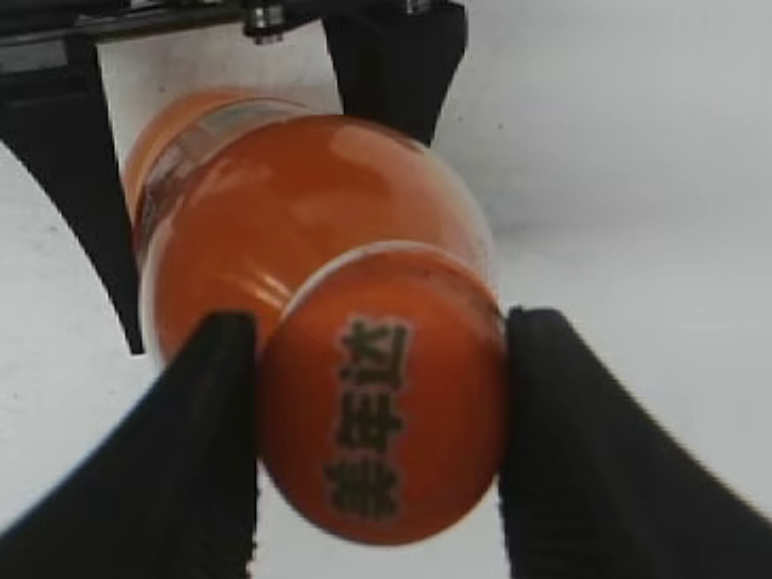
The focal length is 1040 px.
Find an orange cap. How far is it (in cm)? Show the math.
Location: (382, 384)
Edge pixels: (382, 247), (382, 544)
Apparent size = 544 - 247 = 297 px
True size: about 3.2 cm
Depth = focal length * true size / apparent size = 1040 * 3.2 / 297 = 11.2 cm
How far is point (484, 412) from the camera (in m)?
0.109
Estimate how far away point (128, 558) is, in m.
0.073
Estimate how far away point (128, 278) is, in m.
0.227
